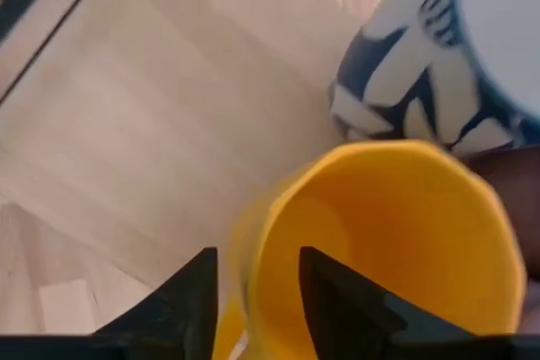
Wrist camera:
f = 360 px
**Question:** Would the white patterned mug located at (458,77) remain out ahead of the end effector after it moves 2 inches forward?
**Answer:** nope

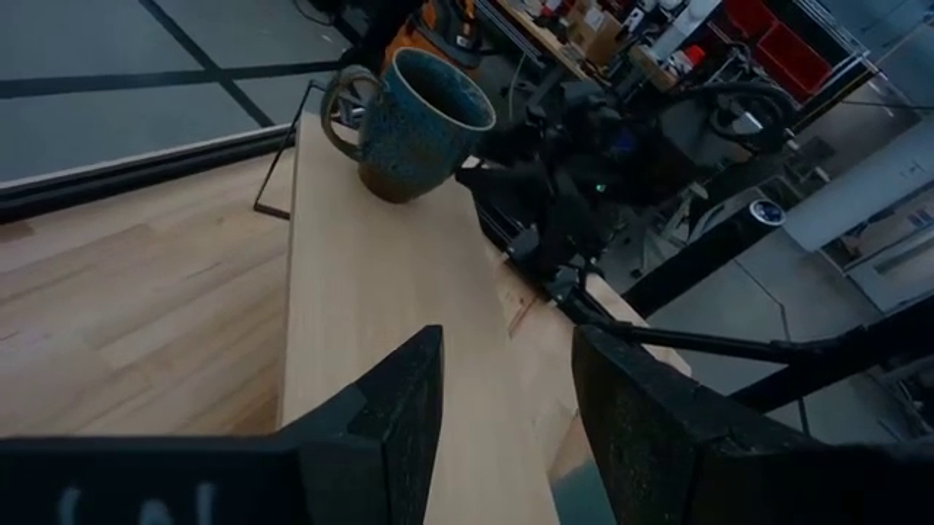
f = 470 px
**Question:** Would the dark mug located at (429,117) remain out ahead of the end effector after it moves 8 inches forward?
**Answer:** yep

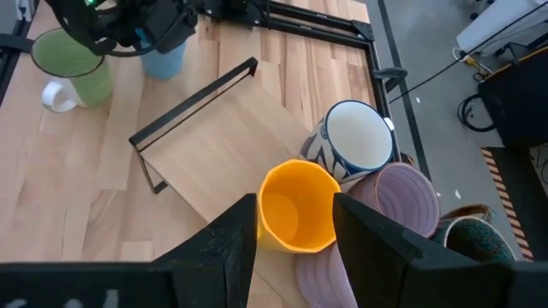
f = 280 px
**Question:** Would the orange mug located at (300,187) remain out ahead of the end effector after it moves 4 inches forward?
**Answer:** yep

